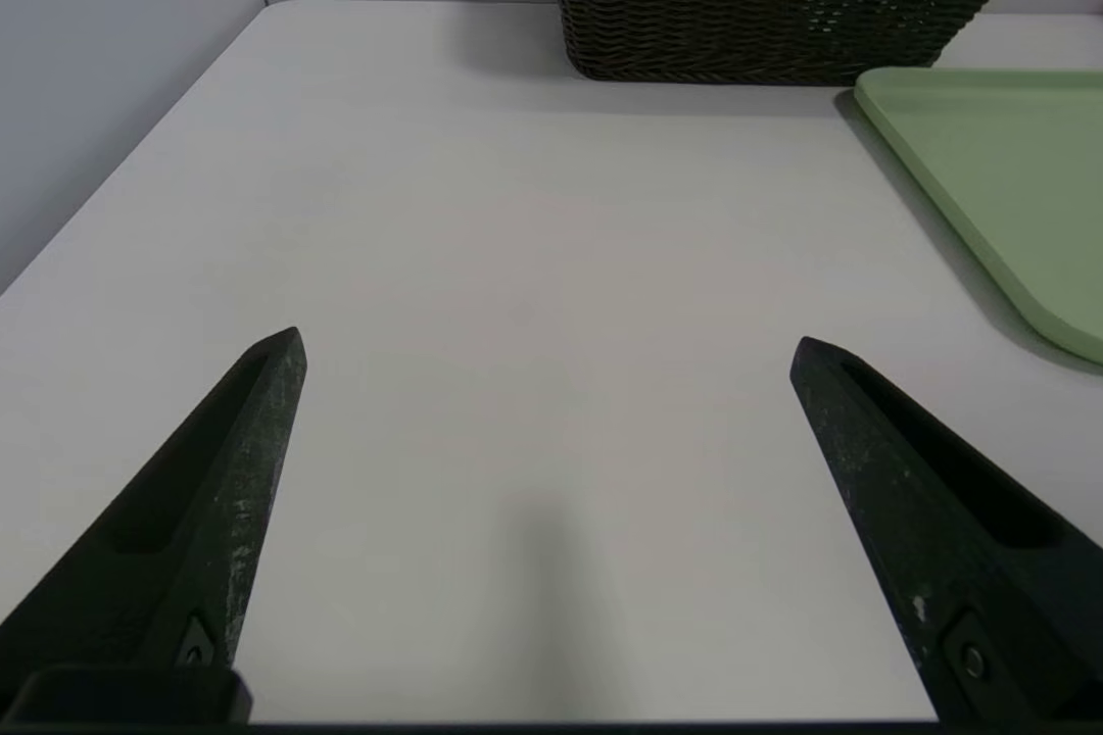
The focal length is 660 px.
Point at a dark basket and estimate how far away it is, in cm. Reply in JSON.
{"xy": [745, 42], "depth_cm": 40.5}
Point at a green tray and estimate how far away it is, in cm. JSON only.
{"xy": [1021, 144], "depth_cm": 36.7}
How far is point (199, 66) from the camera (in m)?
0.469
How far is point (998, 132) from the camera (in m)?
0.377
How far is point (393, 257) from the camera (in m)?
0.296
